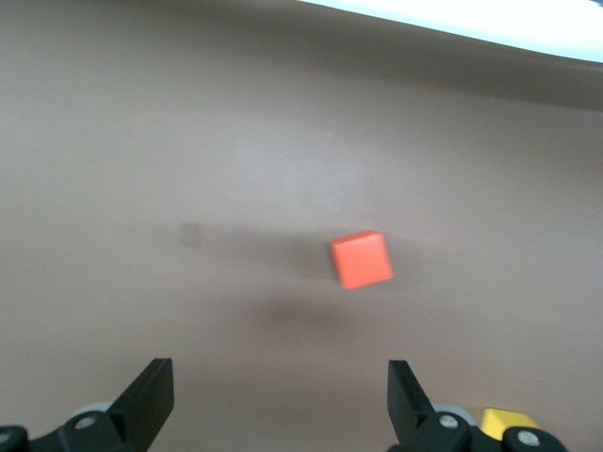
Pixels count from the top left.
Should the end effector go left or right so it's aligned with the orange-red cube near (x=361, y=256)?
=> right
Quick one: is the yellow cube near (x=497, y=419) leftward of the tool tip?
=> no
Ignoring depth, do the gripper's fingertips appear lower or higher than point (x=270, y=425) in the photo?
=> higher
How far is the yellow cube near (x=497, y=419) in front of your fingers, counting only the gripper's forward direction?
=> 24.9 centimeters
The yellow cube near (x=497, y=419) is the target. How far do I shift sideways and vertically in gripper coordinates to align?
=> right by 23.8 centimeters; down by 18.4 centimeters
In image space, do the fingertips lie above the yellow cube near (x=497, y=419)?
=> yes
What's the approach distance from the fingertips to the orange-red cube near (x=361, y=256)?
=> 22.2 centimeters
